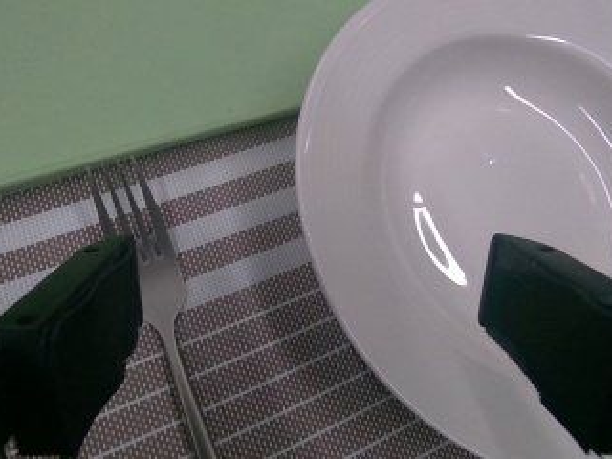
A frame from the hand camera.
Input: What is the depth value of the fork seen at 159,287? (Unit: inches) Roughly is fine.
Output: 6
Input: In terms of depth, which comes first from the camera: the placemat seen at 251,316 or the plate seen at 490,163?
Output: placemat
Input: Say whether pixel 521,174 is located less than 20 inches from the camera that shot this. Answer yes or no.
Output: Yes
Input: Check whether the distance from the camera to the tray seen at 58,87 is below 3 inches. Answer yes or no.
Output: No
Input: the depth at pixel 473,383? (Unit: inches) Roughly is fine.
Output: 6
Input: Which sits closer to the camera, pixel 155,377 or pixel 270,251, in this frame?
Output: pixel 155,377
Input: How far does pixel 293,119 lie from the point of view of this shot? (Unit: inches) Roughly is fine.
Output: 8
